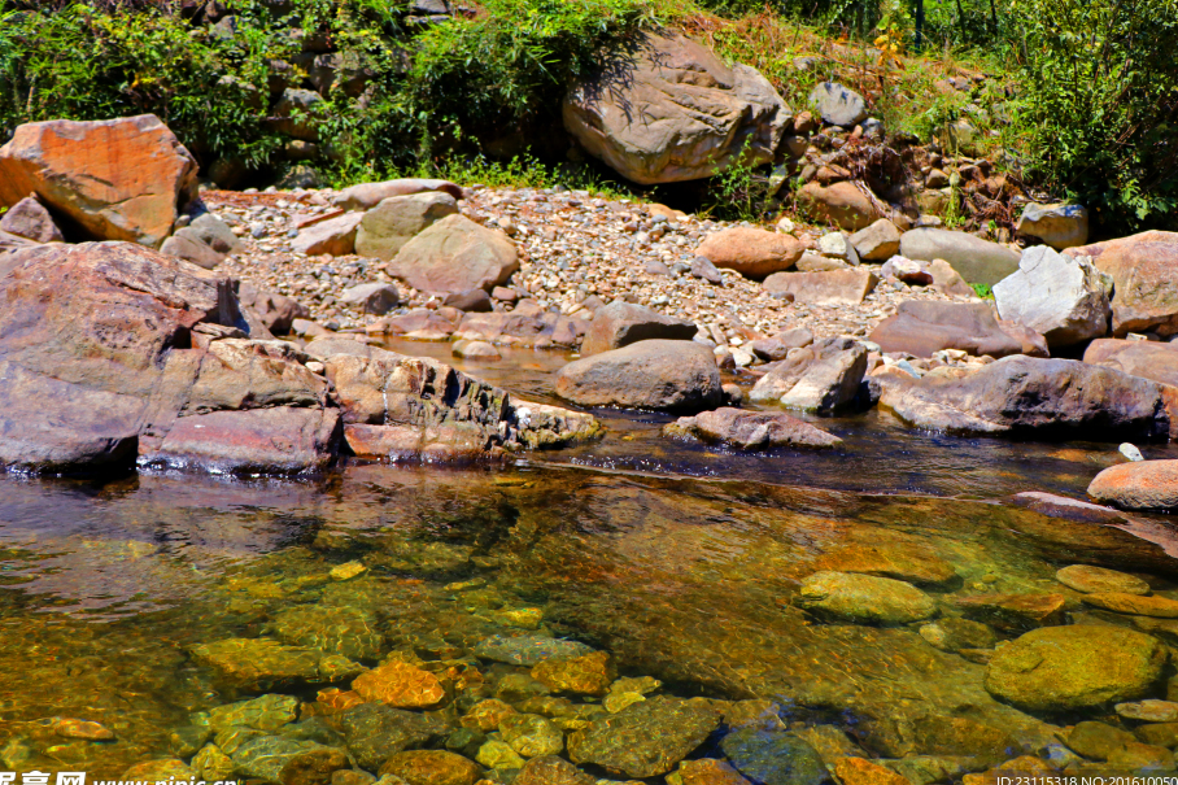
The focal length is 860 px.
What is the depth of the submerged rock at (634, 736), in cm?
213.7
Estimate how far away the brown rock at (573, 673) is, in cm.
239.3
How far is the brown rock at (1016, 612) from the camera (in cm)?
289.1
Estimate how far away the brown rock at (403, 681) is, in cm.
228.7
